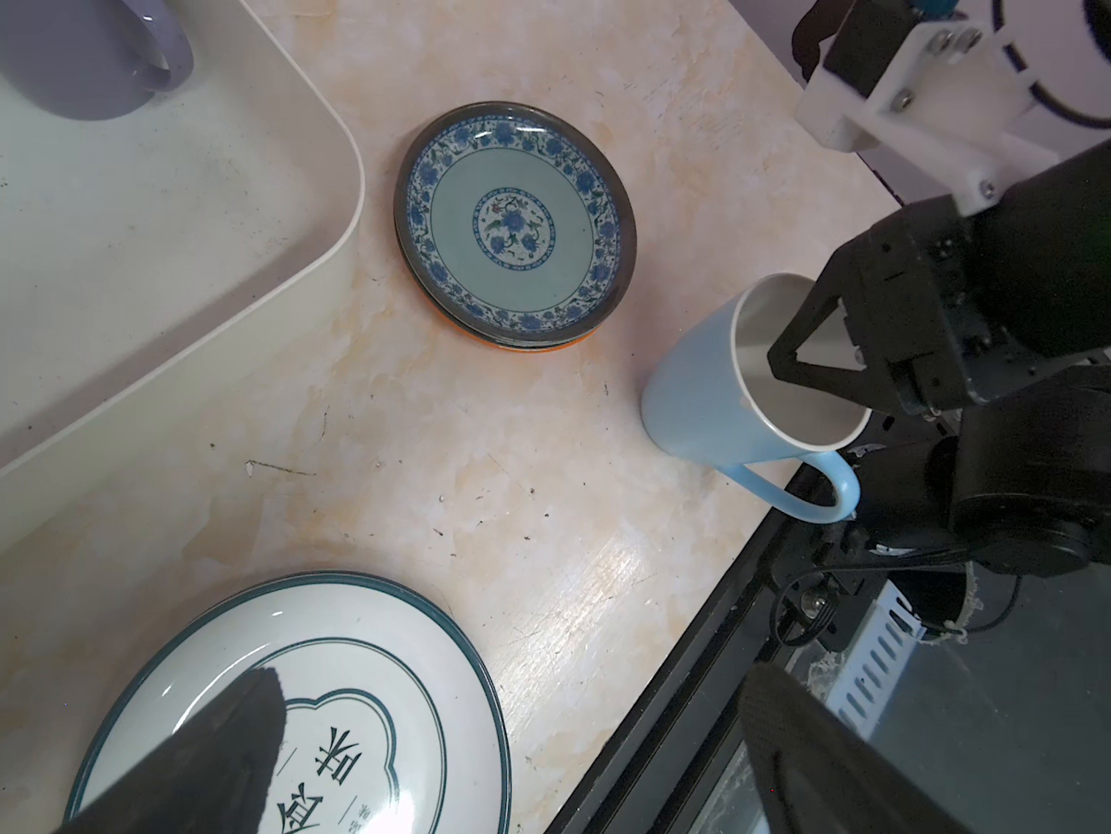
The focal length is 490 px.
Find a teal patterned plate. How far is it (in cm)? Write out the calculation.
Position in the image: (512, 209)
Endpoints: (422, 132), (606, 316)
Apparent size = sqrt((606 - 422)**2 + (316 - 132)**2) = 260 px
Actual size ~ 15.1 cm
Distance = focal length * actual size / apparent size = 490 * 15.1 / 260 = 28.5 cm
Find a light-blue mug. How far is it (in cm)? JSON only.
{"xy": [722, 413], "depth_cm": 24.2}
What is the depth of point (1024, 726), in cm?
33.9
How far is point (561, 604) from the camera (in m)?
0.284
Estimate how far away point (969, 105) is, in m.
0.173
